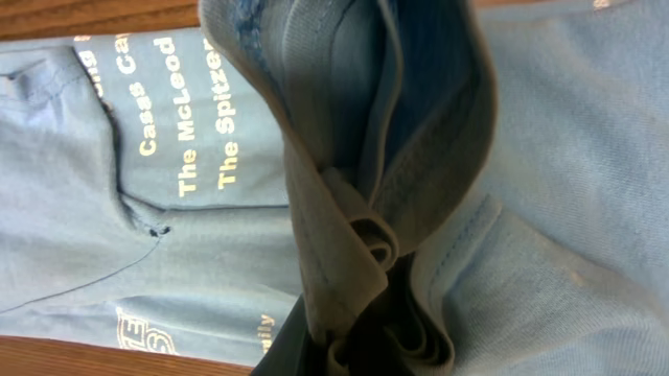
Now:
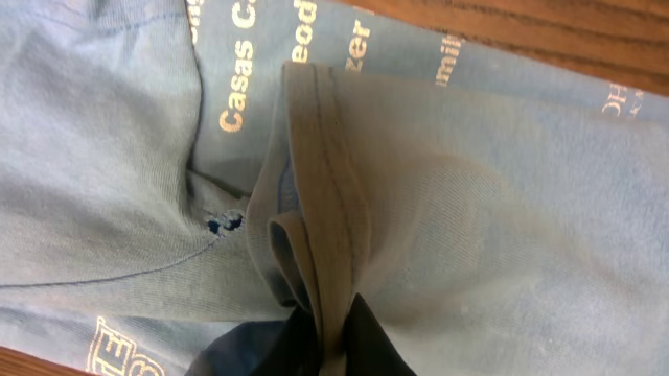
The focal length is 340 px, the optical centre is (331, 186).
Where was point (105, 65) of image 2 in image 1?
[49, 130]
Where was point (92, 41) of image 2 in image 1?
[36, 115]
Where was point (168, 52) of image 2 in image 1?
[83, 108]
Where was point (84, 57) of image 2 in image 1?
[34, 130]
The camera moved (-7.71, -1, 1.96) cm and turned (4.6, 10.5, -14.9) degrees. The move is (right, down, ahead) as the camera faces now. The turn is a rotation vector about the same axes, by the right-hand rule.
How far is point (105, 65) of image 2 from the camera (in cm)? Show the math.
Match in image 1: (49, 130)
Lens distortion: small
With the camera's turn undone = (49, 130) rotated by (-4.6, -10.5, 14.9) degrees = (-41, 58)
Disparity in x = -41 - 105 = -146 px
Pixels from centre = -41 - 331 = -372 px
Depth = (focal length * move right - pixels from centre * move ahead) / disparity = (340 * (-7.71) - (-372) * 1.96) / (-146) = (-2621.4 - (-729.12)) / (-146) = -1892.28 / (-146) = 13.0 cm
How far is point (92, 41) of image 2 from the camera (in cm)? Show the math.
Match in image 1: (36, 115)
Lens distortion: small
With the camera's turn undone = (36, 115) rotated by (-4.6, -10.5, 14.9) degrees = (-52, 37)
Disparity in x = -52 - 92 = -144 px
Pixels from centre = -52 - 331 = -383 px
Depth = (focal length * move right - pixels from centre * move ahead) / disparity = (340 * (-7.71) - (-383) * 1.96) / (-144) = (-2621.4 - (-750.68)) / (-144) = -1870.72 / (-144) = 13.0 cm
